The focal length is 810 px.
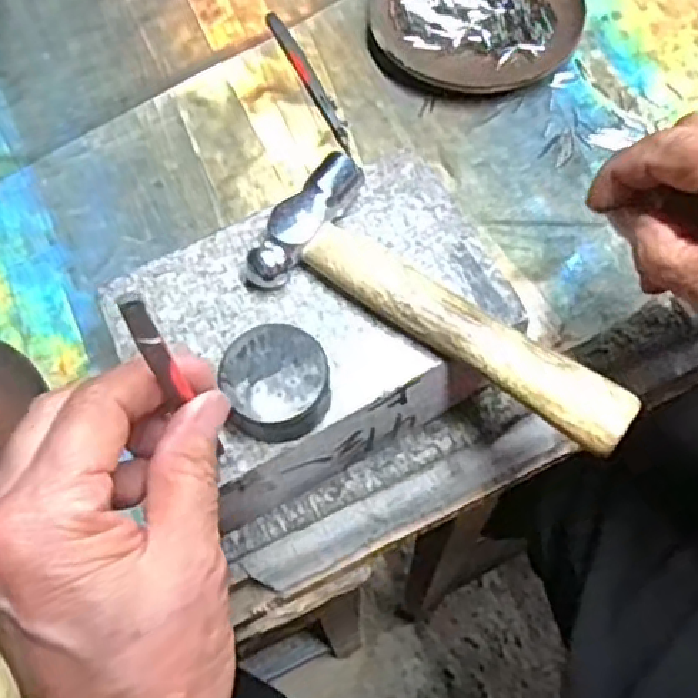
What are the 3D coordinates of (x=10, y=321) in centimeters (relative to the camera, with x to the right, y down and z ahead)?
(-15.6, -1.3, 37.4)

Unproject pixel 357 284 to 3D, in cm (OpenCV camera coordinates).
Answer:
(0.3, -2.4, 30.0)

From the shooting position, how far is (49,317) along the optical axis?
377 mm

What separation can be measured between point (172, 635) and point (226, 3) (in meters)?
0.369

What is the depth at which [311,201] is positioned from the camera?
31.1 centimetres

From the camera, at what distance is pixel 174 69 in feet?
1.461

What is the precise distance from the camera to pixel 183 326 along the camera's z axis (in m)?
0.312

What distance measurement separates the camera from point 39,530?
200 mm

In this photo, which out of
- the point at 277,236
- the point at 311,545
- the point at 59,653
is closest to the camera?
the point at 59,653

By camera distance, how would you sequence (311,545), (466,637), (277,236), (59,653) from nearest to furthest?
(59,653) → (277,236) → (311,545) → (466,637)

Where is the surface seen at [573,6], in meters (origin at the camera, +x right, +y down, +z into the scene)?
(0.123, -0.188, 0.436)

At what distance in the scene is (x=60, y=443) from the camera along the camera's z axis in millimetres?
215

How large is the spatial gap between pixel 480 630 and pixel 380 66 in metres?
0.612

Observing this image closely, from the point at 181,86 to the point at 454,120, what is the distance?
149 millimetres

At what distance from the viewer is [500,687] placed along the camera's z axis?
82.4 cm

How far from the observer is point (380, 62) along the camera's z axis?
1.437 ft

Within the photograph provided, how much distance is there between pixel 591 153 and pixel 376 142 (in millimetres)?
111

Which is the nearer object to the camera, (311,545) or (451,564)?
(311,545)

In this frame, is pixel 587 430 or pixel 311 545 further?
pixel 311 545

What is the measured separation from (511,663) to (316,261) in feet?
2.144

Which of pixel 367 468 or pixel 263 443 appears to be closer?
pixel 263 443

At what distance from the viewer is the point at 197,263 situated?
32.3 centimetres

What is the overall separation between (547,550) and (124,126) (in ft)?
1.098
